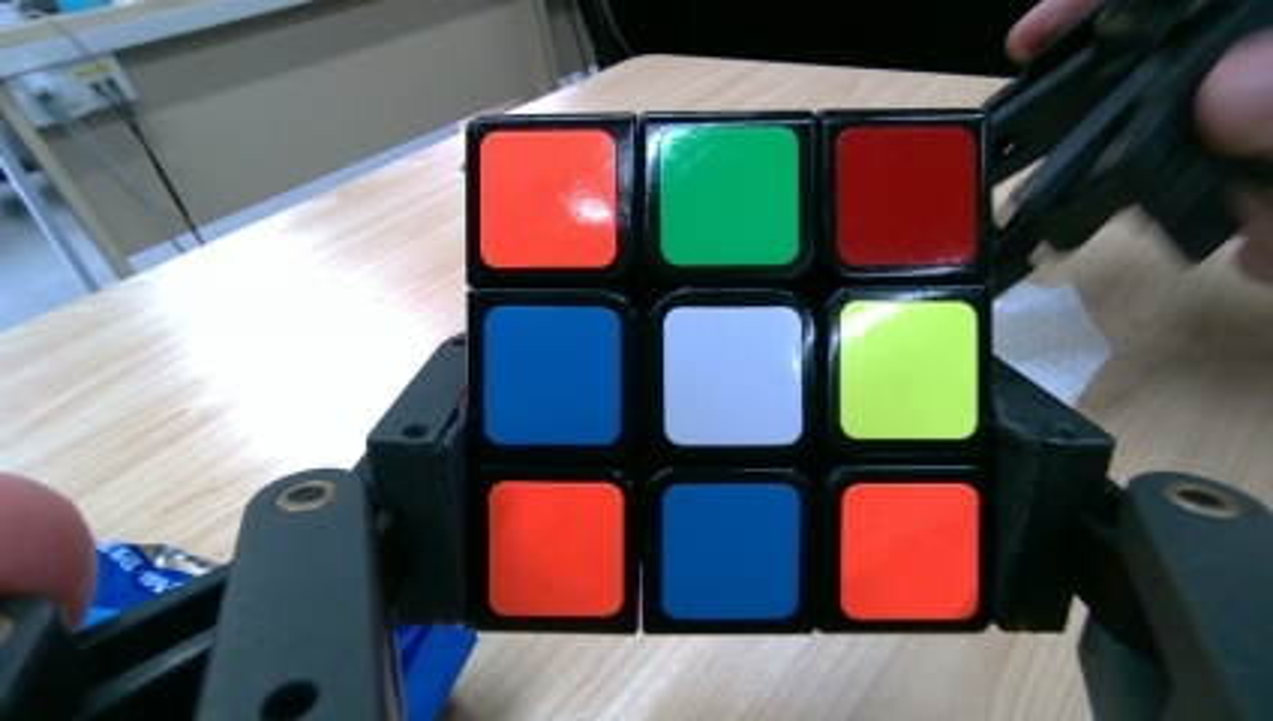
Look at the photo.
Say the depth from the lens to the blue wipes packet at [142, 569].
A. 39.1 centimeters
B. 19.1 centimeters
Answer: B
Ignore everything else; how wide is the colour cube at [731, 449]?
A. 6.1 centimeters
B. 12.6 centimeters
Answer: A
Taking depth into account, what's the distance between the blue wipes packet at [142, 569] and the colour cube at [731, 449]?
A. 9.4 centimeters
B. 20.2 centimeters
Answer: B
